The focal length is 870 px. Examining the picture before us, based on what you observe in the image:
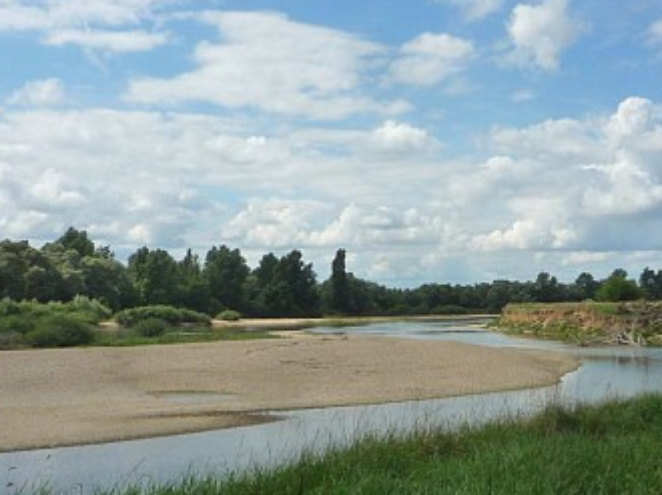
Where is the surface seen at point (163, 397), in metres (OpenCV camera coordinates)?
(-3.96, 3.60, 20.87)

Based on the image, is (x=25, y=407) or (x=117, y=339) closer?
(x=25, y=407)

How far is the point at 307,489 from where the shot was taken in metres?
8.47

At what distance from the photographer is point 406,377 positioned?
25447 mm

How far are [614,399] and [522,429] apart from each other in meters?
3.52

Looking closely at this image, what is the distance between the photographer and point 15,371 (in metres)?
26.4

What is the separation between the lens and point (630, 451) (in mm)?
8918

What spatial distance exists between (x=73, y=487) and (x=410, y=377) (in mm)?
16113

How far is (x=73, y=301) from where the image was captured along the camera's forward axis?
5980cm

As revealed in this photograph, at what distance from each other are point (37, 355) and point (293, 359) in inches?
366

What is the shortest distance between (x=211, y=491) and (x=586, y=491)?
352 centimetres

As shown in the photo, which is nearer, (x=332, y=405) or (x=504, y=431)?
(x=504, y=431)

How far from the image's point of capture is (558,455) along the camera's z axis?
873cm

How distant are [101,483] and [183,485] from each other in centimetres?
235

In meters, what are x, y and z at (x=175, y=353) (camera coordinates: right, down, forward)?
(-6.02, 4.17, 34.19)

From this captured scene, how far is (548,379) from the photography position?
24923mm

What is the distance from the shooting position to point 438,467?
29.2 ft

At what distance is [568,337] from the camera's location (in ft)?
173

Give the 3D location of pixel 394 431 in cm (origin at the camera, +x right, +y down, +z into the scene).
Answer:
(84, 243, 1130)

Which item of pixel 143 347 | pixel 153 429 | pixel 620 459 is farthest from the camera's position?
pixel 143 347

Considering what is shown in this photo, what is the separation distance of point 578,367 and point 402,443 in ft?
70.7

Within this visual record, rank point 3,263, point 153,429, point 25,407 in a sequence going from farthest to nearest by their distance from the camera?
point 3,263, point 25,407, point 153,429

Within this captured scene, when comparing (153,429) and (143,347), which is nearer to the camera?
(153,429)
